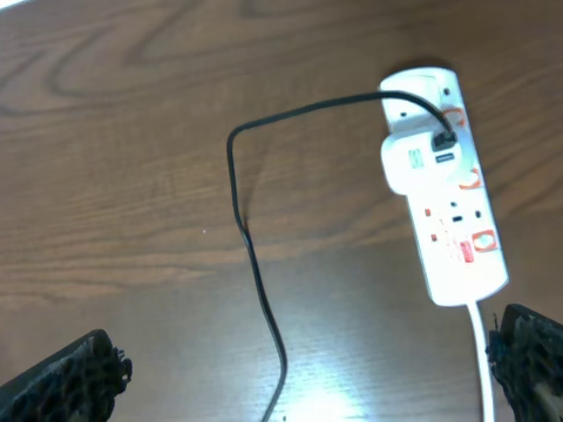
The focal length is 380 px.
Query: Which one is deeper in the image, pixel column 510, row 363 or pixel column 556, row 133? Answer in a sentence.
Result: Comparing pixel column 510, row 363 and pixel column 556, row 133, the more distant object is pixel column 556, row 133.
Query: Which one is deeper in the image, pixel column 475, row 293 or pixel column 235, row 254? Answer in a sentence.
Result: Comparing pixel column 475, row 293 and pixel column 235, row 254, the more distant object is pixel column 235, row 254.
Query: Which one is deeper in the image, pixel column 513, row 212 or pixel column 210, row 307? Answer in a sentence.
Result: Comparing pixel column 513, row 212 and pixel column 210, row 307, the more distant object is pixel column 210, row 307.
